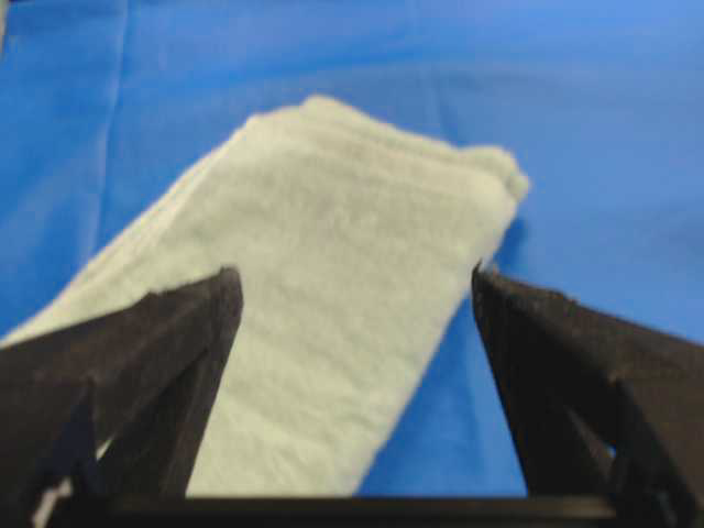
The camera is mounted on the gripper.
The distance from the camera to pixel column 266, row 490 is 0.341 m.
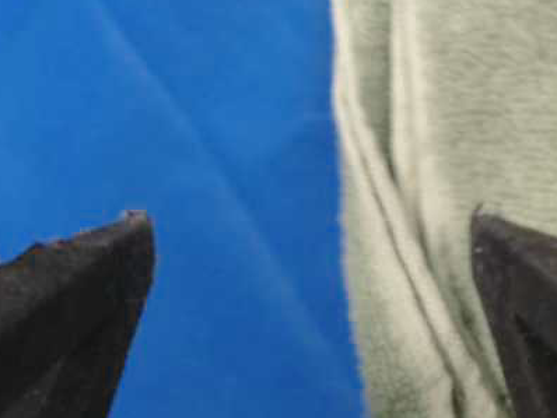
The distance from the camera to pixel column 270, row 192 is 0.238 m.
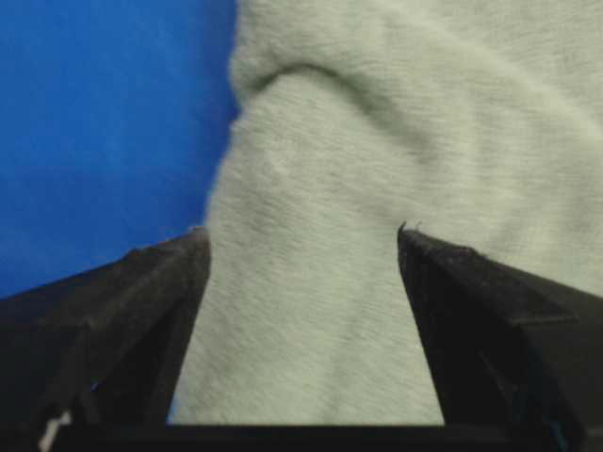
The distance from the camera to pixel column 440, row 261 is 0.131 m.
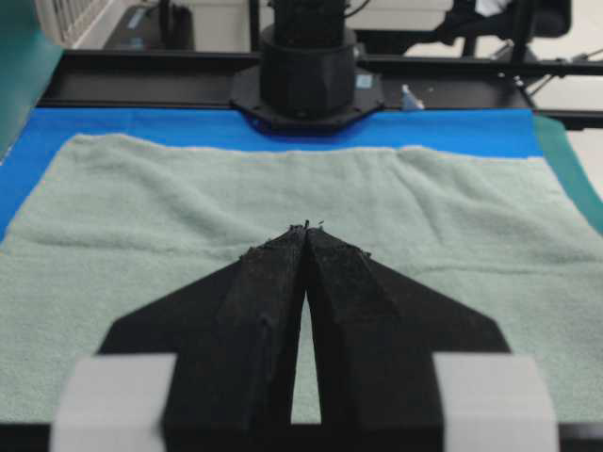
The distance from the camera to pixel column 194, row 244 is 0.524 m.
